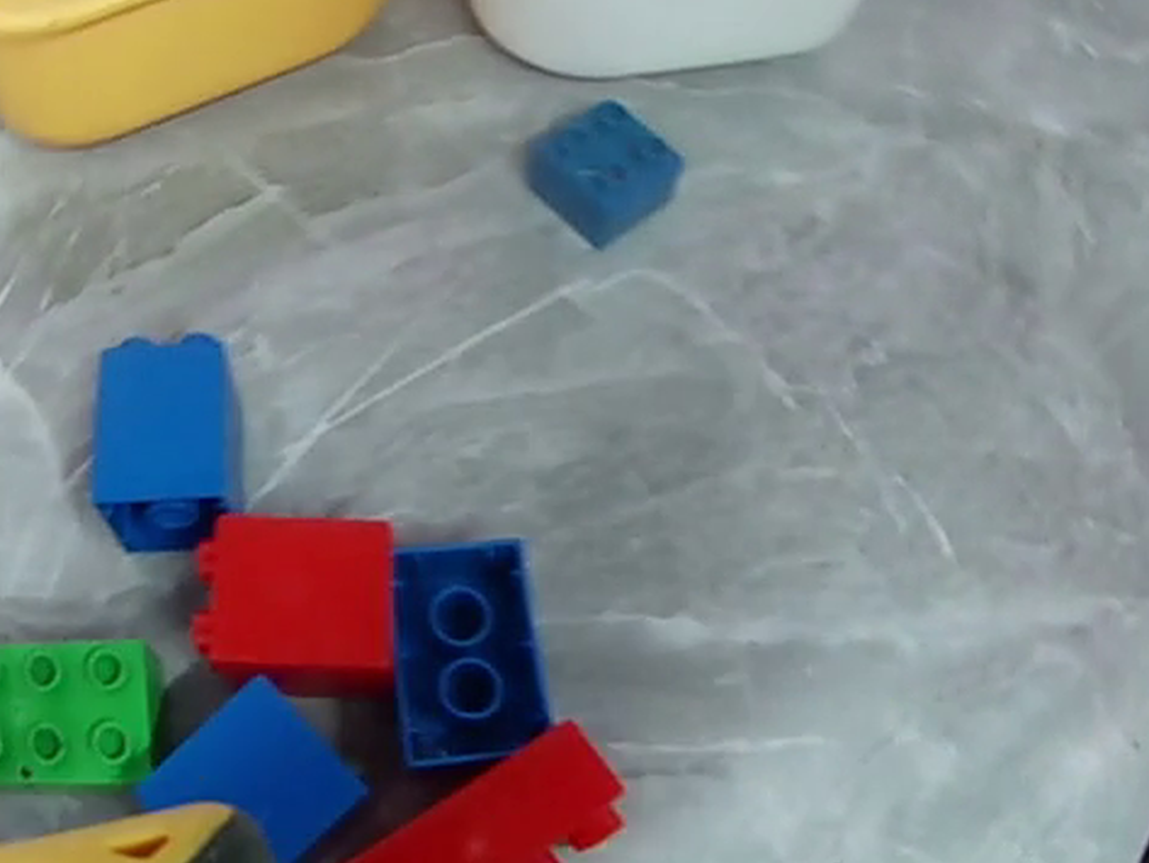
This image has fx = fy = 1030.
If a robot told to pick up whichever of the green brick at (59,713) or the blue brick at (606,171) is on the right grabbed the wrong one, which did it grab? the green brick
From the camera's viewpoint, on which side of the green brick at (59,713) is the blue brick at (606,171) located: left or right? right
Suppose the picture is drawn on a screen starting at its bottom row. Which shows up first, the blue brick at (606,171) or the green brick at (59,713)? the green brick
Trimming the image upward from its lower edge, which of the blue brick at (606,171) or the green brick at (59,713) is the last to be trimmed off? the blue brick
